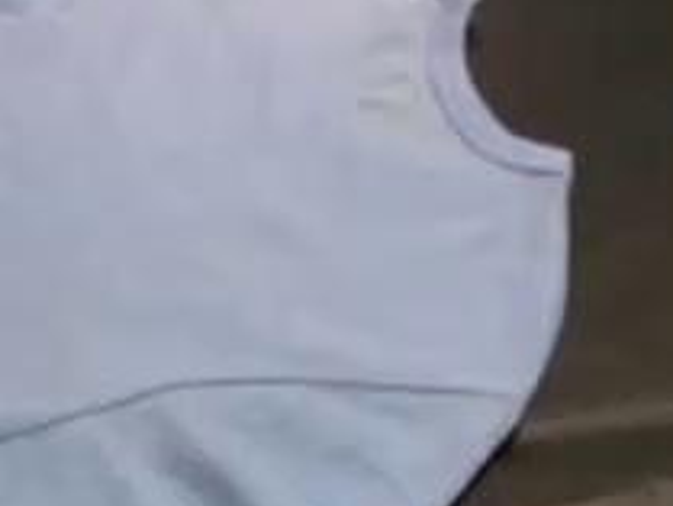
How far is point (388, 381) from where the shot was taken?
327 mm

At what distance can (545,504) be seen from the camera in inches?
11.54

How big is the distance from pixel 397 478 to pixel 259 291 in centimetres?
9.4

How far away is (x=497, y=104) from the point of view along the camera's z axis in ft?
1.528

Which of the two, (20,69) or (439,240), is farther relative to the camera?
(20,69)

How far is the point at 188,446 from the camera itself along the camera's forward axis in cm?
30.0

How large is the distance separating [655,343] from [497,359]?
5.1 centimetres

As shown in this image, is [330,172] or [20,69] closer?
[330,172]

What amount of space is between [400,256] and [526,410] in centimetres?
8.3

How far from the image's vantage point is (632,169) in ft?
1.393

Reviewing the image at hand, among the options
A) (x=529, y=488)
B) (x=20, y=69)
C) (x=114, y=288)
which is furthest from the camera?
(x=20, y=69)

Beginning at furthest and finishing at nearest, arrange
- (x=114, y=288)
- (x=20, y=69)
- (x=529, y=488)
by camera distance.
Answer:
(x=20, y=69) > (x=114, y=288) > (x=529, y=488)

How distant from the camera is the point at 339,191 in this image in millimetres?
413

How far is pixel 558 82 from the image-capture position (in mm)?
482

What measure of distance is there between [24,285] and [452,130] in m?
0.186

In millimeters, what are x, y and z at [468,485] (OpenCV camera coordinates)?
(36, 65, 297)

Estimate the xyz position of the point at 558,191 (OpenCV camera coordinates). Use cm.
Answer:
(8.2, -2.2, 41.3)

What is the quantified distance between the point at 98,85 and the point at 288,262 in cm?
15.3

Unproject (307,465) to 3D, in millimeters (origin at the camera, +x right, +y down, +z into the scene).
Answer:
(-9, 60, 297)

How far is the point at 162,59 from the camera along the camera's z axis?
1.605 ft

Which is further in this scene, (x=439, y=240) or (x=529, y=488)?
(x=439, y=240)

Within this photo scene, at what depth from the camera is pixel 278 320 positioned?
35.1 cm

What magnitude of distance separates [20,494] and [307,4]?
1.010ft
